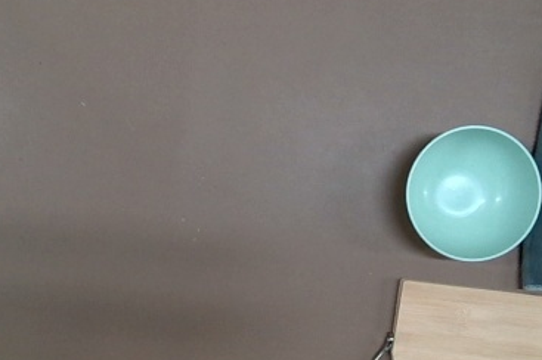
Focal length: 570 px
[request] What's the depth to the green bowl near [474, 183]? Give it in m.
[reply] About 0.594 m.
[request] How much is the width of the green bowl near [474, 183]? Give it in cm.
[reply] I'd say 13.0 cm.
